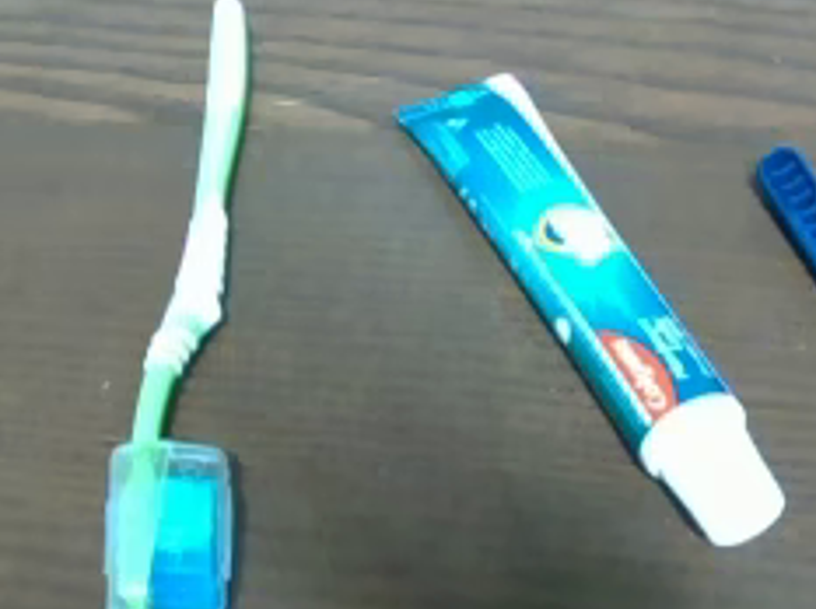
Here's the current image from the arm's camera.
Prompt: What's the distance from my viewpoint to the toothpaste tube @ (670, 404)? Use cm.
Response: 22.1

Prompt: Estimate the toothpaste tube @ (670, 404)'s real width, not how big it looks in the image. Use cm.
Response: 2.3

